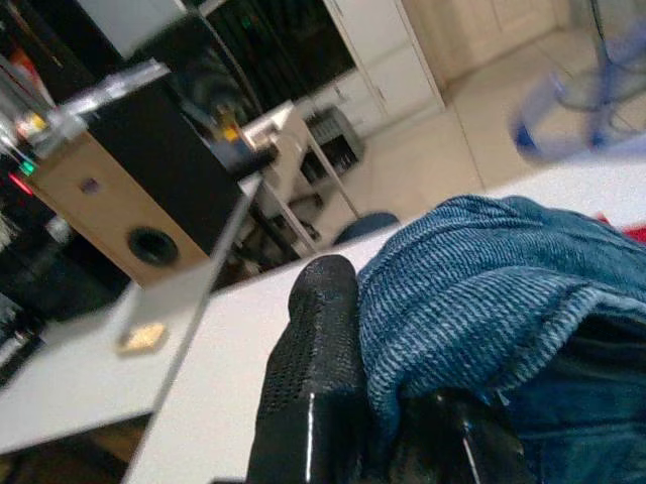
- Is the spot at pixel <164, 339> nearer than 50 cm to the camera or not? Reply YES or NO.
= NO
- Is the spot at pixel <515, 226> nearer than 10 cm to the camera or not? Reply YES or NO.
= YES
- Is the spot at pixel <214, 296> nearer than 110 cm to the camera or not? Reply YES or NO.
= YES
